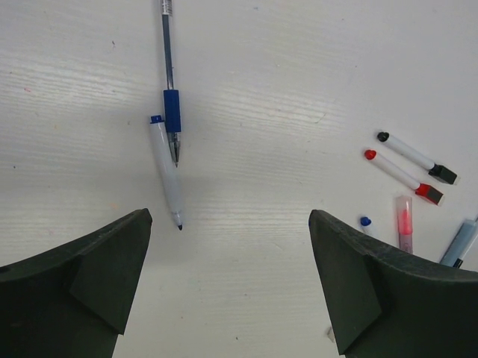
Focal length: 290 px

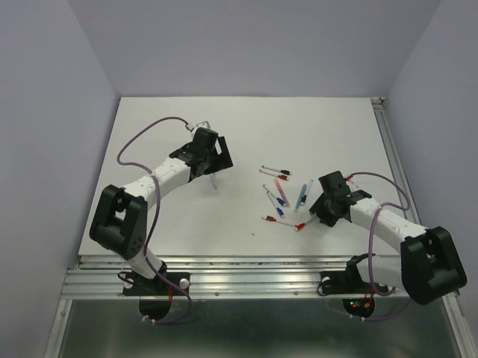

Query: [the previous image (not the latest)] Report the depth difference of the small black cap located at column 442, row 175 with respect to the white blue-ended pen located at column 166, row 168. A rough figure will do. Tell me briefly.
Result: 7 cm behind.
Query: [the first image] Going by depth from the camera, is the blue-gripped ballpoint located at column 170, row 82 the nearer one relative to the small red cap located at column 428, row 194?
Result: Yep
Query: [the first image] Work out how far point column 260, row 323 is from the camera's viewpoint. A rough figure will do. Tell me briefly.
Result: Point column 260, row 323 sits about 27 cm away.
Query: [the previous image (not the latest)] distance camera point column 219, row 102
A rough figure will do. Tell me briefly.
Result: The depth is 22 cm.
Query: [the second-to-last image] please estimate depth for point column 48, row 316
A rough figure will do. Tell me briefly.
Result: 7 cm or so.
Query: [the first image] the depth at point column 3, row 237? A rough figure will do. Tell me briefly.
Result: The depth is 19 cm.
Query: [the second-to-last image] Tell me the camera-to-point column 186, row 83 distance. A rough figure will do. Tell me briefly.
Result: 21 cm.
